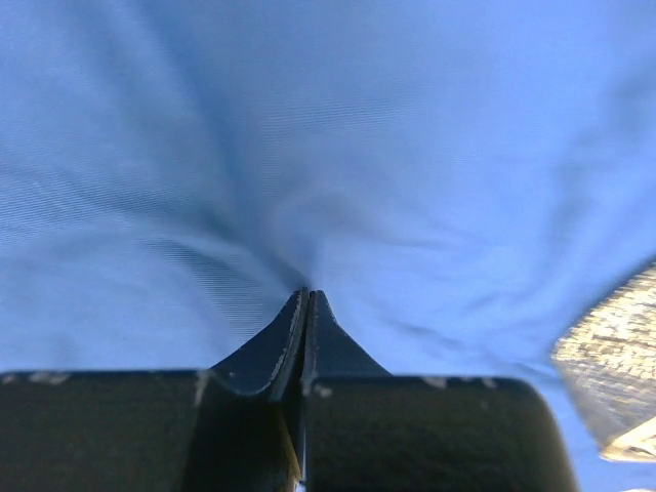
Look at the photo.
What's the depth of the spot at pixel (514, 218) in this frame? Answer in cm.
Roughly 17.6 centimeters.
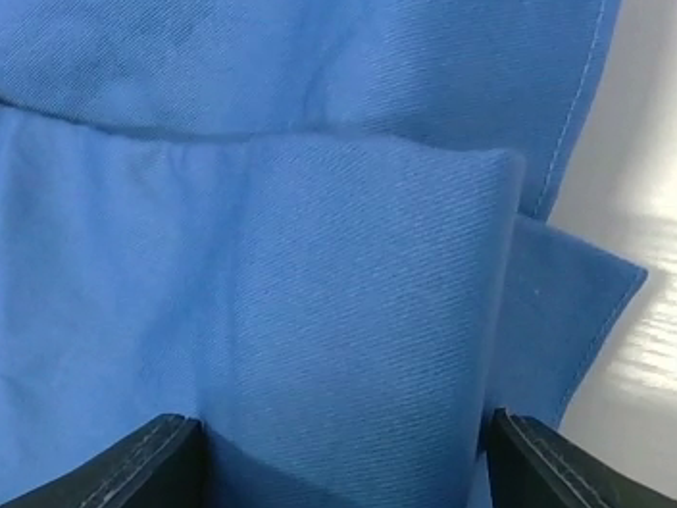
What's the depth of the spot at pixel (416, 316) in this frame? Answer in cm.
Roughly 11.0 centimeters.
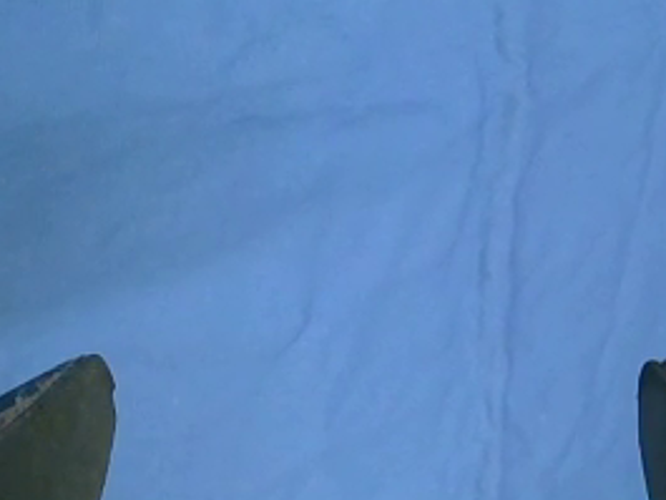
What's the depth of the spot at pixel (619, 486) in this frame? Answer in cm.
Roughly 52.0 centimeters.
